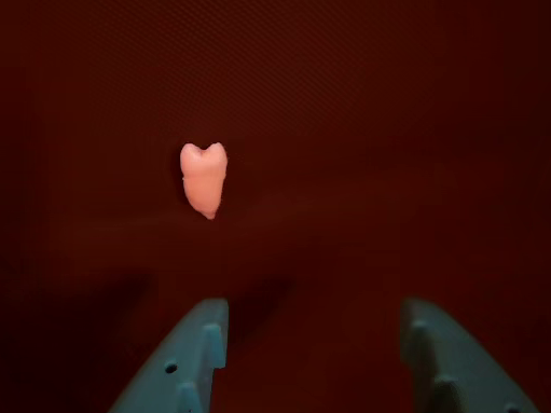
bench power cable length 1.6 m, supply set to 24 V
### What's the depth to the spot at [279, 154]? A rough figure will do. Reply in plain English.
The spot at [279, 154] appears at a camera distance of 18 cm.

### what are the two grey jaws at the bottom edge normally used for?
gripping and picking things up

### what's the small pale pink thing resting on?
It's resting on a dark reddish-brown surface.

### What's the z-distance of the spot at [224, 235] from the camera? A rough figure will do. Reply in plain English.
The z-distance from the camera to the spot at [224, 235] is 19 cm.

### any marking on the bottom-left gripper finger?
a small dark round hole or dot

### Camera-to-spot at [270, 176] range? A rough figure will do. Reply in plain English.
In camera coordinates, the spot at [270, 176] has a depth of 19 cm.

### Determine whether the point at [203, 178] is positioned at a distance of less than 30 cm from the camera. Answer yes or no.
Yes.

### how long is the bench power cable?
The bench power cable is 1.6 m long.

